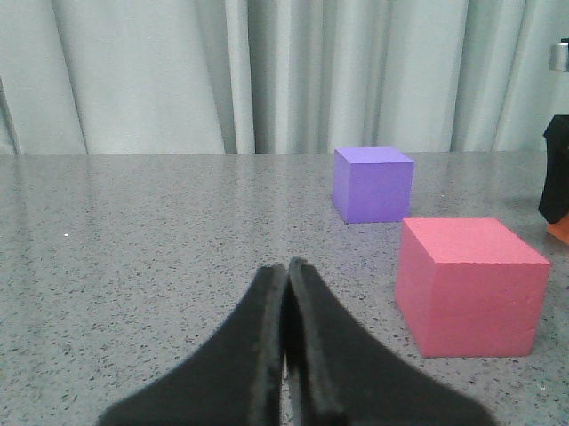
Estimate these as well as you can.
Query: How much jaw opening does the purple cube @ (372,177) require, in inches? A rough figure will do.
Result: 3 inches
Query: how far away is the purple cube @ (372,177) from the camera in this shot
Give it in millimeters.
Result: 399 millimeters
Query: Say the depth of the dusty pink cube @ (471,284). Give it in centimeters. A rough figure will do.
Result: 23 centimeters
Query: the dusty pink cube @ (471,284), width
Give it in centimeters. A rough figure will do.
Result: 8 centimeters
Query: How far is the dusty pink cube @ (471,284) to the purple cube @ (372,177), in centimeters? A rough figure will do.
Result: 18 centimeters
